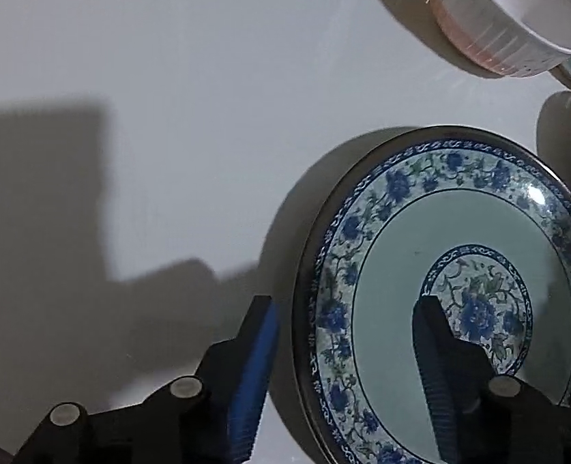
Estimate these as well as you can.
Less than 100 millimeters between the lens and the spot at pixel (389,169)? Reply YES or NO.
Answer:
NO
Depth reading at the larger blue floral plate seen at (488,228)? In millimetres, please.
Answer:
199 millimeters
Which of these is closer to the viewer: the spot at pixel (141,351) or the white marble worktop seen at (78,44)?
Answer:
The spot at pixel (141,351)
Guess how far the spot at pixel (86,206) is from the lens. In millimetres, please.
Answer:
161 millimeters
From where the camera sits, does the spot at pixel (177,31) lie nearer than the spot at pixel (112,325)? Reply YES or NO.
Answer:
NO
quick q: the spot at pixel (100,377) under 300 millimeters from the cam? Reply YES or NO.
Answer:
YES
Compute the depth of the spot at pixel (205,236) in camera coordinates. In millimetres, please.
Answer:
171 millimeters
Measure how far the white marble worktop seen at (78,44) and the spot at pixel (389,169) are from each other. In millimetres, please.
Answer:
166 millimeters
